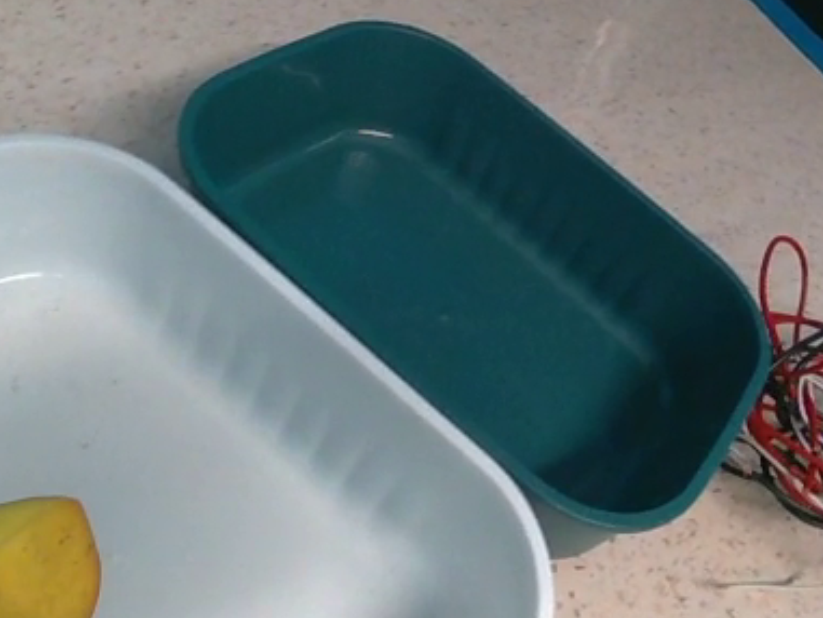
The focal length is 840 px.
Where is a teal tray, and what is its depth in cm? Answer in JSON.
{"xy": [493, 262], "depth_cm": 41.5}
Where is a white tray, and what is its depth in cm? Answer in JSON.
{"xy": [33, 323], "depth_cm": 30.6}
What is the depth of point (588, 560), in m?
0.34
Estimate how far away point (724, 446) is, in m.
0.31
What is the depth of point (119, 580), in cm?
26.4
